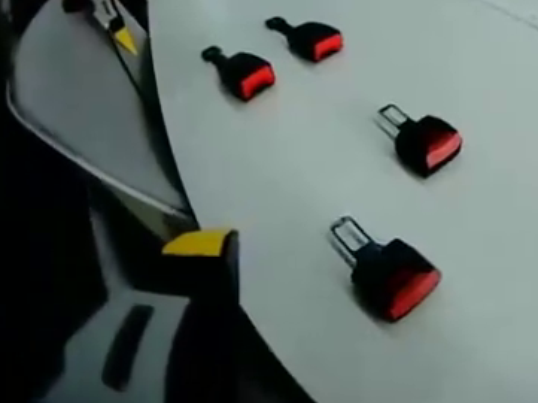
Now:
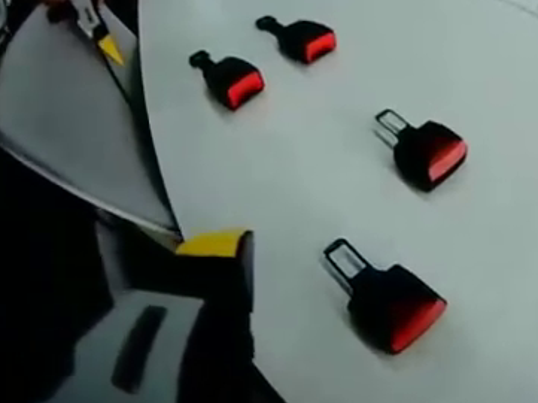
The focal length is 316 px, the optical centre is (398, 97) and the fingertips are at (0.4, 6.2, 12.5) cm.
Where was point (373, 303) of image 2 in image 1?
[374, 274]
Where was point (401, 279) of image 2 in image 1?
[400, 252]
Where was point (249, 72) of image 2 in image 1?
[261, 66]
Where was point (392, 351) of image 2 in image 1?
[391, 319]
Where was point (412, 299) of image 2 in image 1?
[409, 270]
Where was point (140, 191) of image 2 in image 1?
[154, 175]
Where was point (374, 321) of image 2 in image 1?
[375, 291]
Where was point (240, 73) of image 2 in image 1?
[252, 68]
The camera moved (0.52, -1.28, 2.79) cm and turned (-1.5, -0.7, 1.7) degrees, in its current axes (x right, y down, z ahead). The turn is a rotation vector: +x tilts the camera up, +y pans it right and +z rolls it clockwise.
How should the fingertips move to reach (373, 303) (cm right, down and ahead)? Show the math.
In image 1: (374, 274)
Lens distortion: too large to triangulate
Estimated depth ≈ 16.4 cm
Right of the camera ≈ -1.5 cm
Down from the camera ≈ 12.6 cm
From the fingertips = (right, down, depth) − fingertips = (-1.5, 12.6, 16.4) − (0.4, 6.2, 12.5) = (-1.9, 6.4, 3.9) cm
Between the fingers? no
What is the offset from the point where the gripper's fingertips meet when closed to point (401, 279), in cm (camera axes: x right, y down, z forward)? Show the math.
In image 1: (400, 252)
Lens distortion: too large to triangulate
Estimated depth ≈ 17.5 cm
Right of the camera ≈ 0.2 cm
Down from the camera ≈ 11.5 cm
From the fingertips = (right, down, depth) − fingertips = (0.2, 11.5, 17.5) − (0.4, 6.2, 12.5) = (-0.2, 5.3, 5.0) cm
Between the fingers? no
